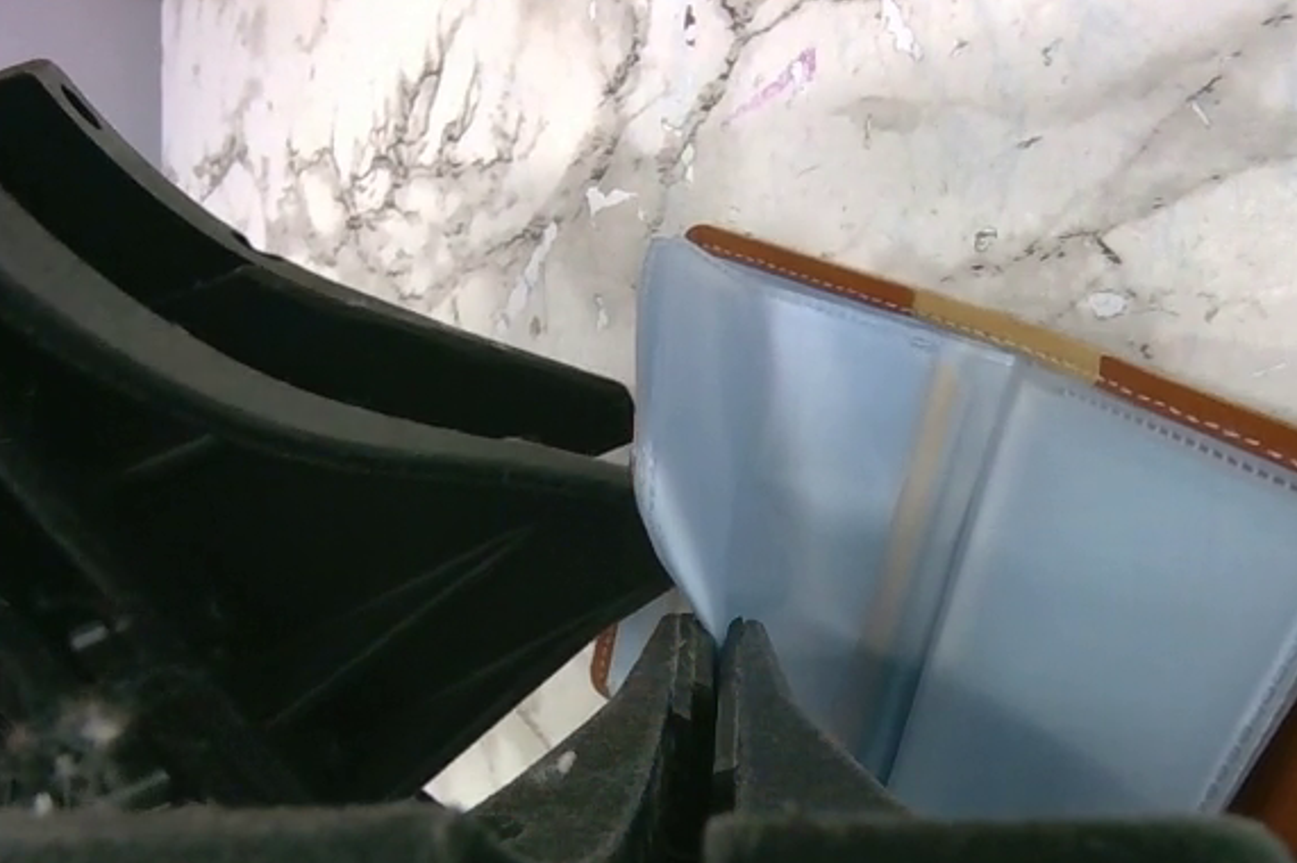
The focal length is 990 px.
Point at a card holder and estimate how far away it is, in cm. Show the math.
Location: (1050, 584)
Endpoints: (637, 442), (1281, 714)
Size in pixels = sqrt((1281 - 637)^2 + (714 - 442)^2) = 699 px
Actual size ≈ 9.5 cm
Distance from the camera = focal length * actual size / size in pixels = 990 * 9.5 / 699 = 13.5 cm
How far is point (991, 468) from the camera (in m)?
0.133
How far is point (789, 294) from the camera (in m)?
0.151
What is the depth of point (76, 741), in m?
0.132
